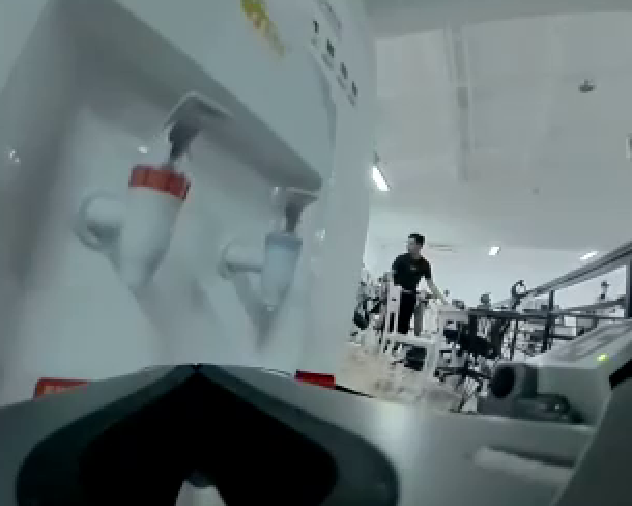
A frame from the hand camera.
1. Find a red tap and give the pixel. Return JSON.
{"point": [144, 212]}
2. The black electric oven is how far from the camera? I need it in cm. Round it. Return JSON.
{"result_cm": null}
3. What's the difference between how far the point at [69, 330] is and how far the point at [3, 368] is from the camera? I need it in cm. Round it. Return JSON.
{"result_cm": 3}
